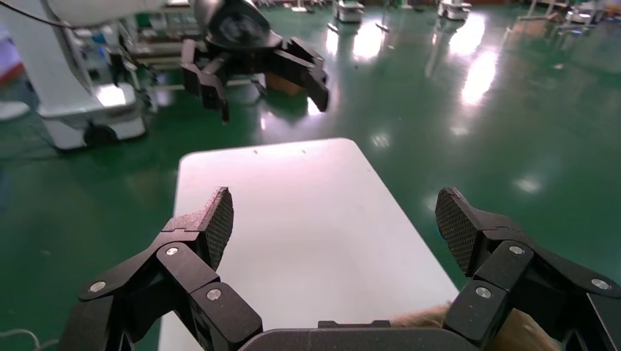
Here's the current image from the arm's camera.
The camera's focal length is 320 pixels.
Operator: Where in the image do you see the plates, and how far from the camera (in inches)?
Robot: Not visible
